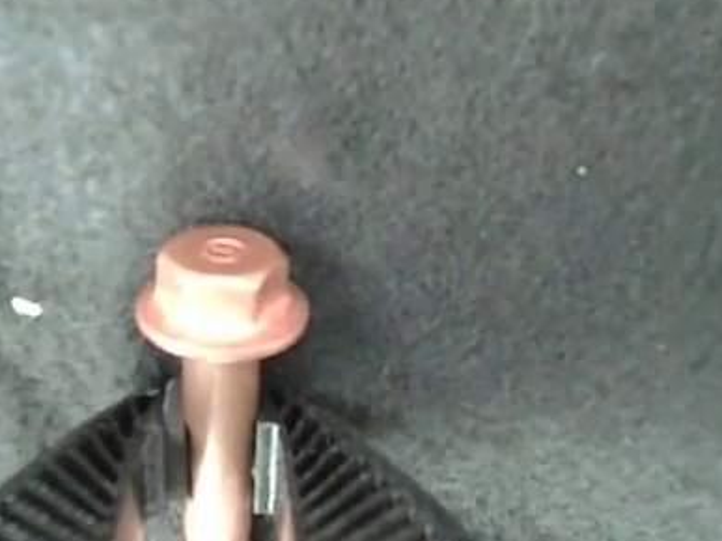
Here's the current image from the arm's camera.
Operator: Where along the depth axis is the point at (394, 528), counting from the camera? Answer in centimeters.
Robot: 9.9 centimeters from the camera.
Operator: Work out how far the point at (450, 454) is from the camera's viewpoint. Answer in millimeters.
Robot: The depth is 142 millimeters.
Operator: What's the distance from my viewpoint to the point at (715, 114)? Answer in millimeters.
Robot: 118 millimeters from the camera.
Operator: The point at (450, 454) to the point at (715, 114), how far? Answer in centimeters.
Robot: They're about 6.6 centimeters apart.
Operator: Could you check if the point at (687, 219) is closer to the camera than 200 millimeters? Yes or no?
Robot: Yes
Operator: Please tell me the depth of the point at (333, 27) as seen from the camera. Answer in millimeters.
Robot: 110 millimeters, roughly.
